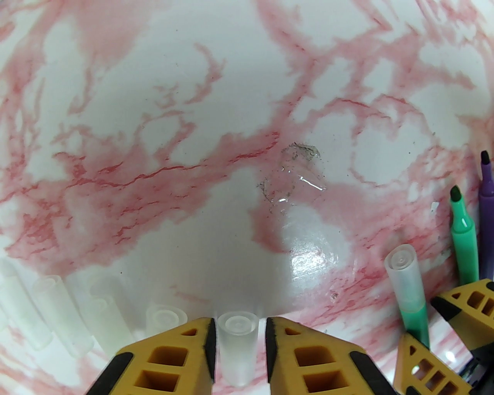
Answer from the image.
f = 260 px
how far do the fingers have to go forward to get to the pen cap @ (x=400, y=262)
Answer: 0.9 centimeters.
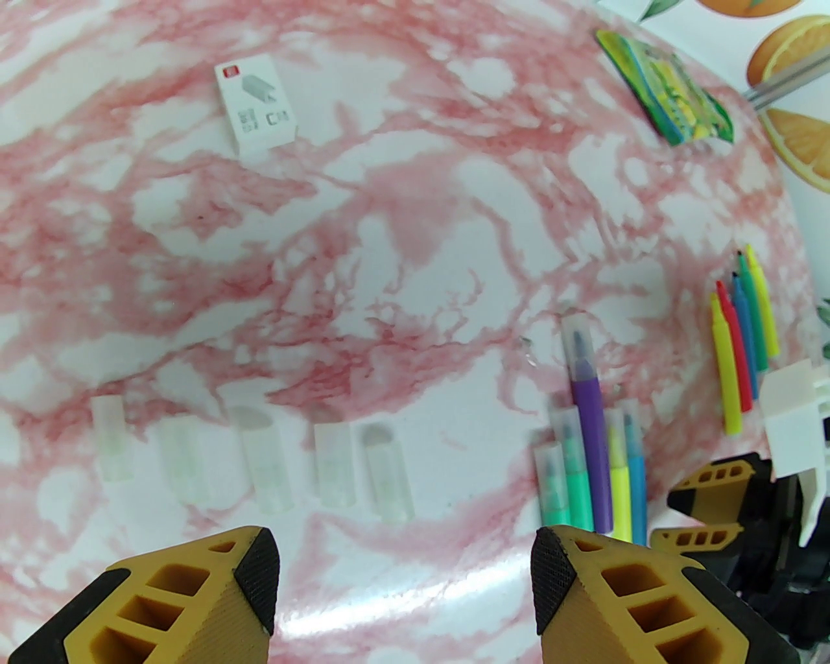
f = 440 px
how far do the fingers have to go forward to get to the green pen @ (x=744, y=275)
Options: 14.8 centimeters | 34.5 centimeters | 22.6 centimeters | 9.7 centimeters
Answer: 22.6 centimeters
